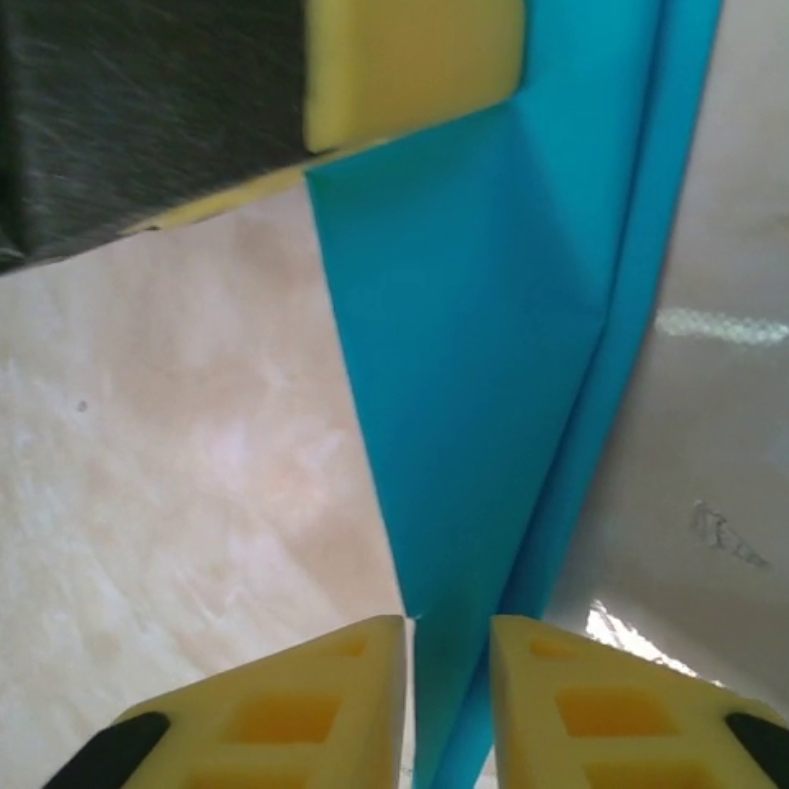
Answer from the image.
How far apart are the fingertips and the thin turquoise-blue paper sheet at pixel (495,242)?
That's about 0.061 m.

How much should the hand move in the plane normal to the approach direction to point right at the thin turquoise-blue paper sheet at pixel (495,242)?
The gripper should go 0.007 m right and 0.051 m up.

